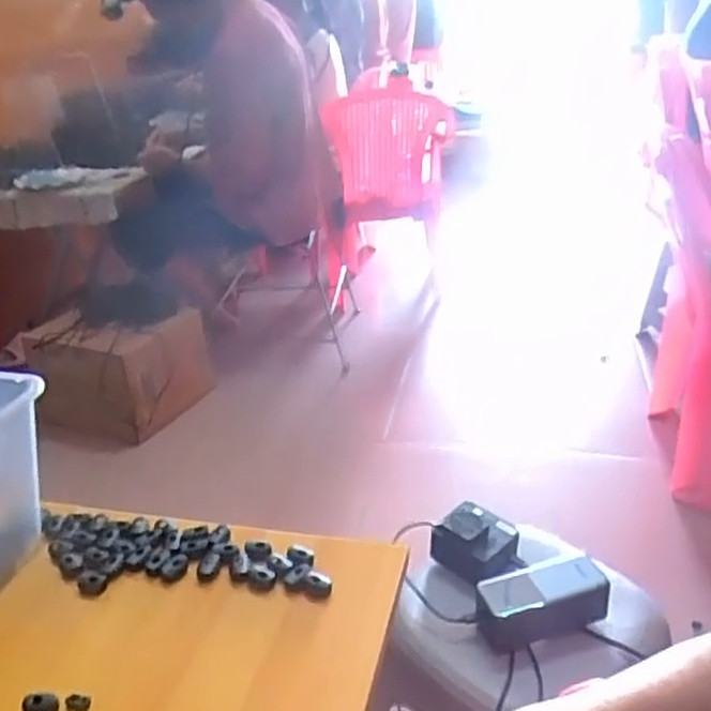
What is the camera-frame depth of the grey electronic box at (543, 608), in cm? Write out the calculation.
Opposite edges: (478, 625), (609, 582)
Actual span across the view ~ 14.5 cm
Apparent span = sqrt((609 - 478)**2 + (625 - 582)**2) = 138 px
Focal length ~ 740 px
Distance from the camera = focal length * actual span / apparent span = 740 * 14.5 / 138 = 77.8 cm
